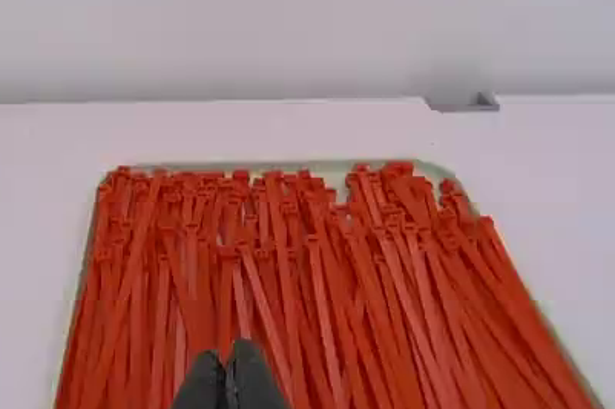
Determine if the end effector, advanced 10 centimeters along its pointing direction, would still be short of the shallow tray at <434, 167>. (Y/N)
Answer:
Y
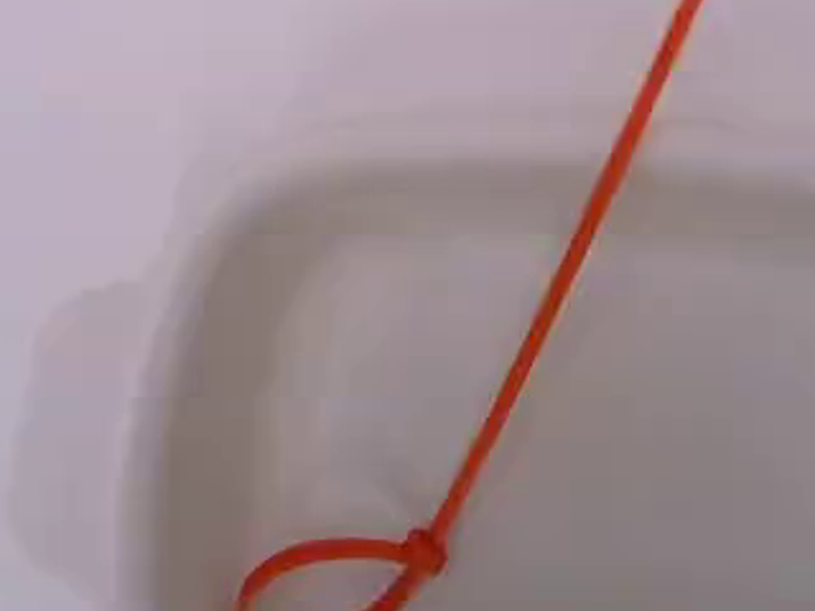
Determine if the end effector, advanced 20 centimeters along its pointing direction, would still be short of the white plastic container at <146, 385>. (Y/N)
Answer:
N
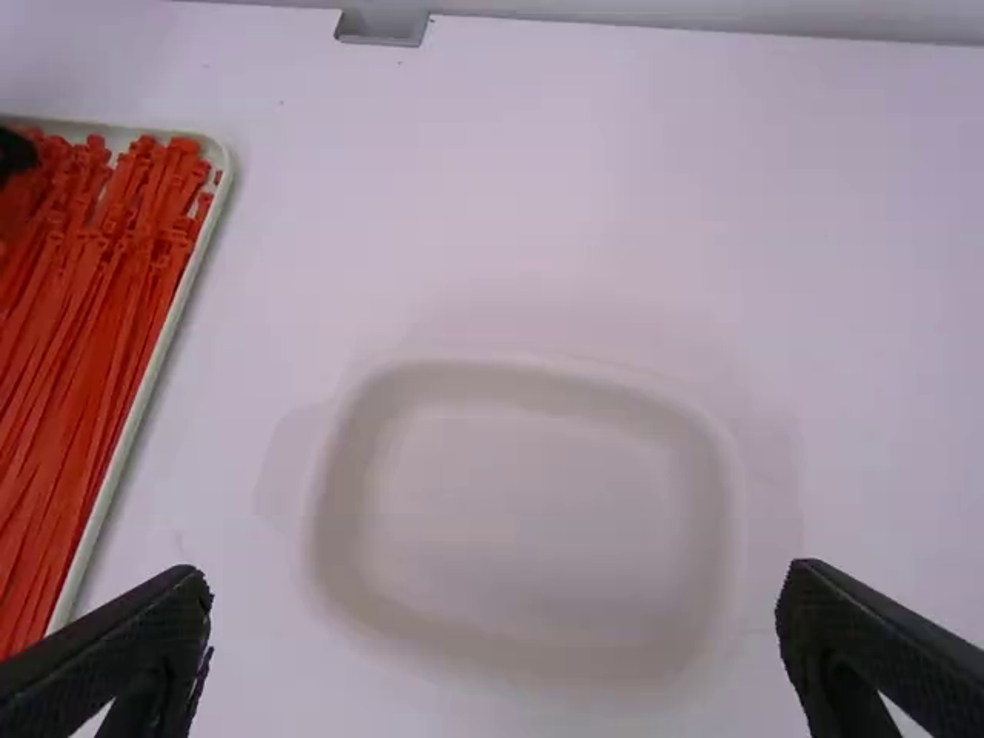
Determine if the end effector, advanced 9.8 centimeters along its pointing direction, would still be short of the white empty dish at <525, 525>. (Y/N)
Answer:
Y
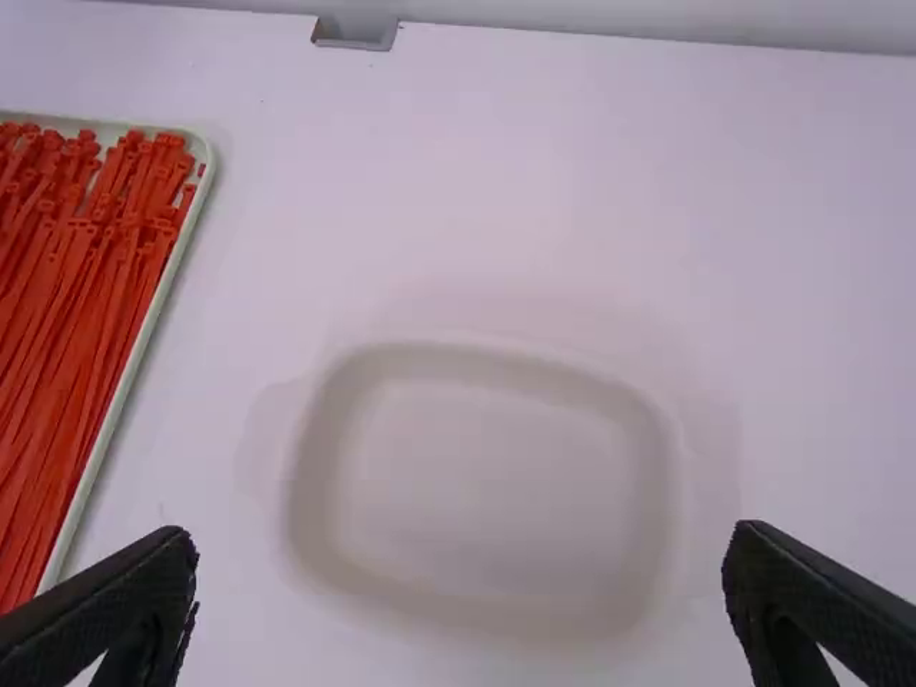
Determine if the end effector, advanced 7 centimeters along its pointing direction, would still be short of the dish at <480, 480>. (Y/N)
Answer:
Y
